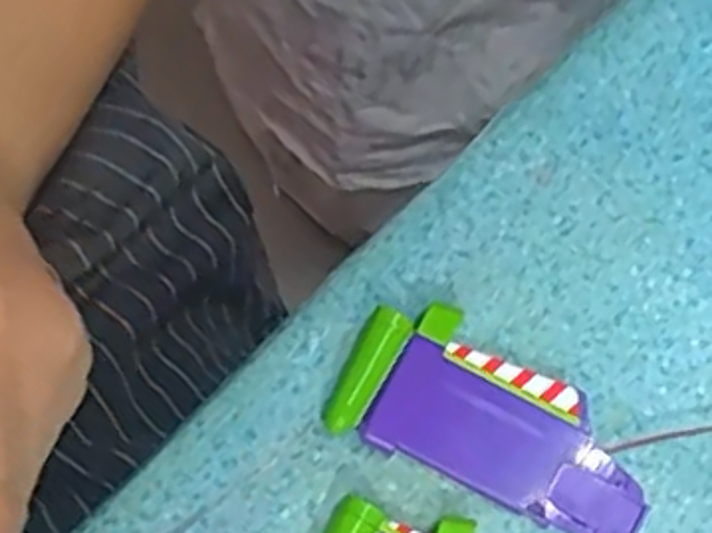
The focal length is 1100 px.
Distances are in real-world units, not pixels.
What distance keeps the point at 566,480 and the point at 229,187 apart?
20.2 centimetres

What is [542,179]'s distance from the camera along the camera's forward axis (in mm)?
338

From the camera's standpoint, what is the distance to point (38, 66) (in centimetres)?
30.3

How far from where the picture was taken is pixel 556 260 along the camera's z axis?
328 millimetres

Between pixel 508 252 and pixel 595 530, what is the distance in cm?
8.6

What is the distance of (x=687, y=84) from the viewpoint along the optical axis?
35.2 cm

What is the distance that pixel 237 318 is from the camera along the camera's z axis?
44.7 centimetres

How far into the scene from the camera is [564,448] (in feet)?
0.98

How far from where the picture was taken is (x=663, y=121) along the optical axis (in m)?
0.35

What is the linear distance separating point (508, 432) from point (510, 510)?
0.070 feet

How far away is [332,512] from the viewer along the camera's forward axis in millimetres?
299

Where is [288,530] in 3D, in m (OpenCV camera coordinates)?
(-0.019, 0.072, 0.297)

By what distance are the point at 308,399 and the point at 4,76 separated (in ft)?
0.38

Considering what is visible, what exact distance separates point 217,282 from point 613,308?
16.9 cm

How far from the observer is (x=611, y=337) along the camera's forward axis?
1.048 feet

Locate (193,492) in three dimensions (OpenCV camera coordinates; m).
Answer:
(-0.045, 0.062, 0.300)

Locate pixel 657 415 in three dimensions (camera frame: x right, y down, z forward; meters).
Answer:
(0.086, 0.043, 0.311)
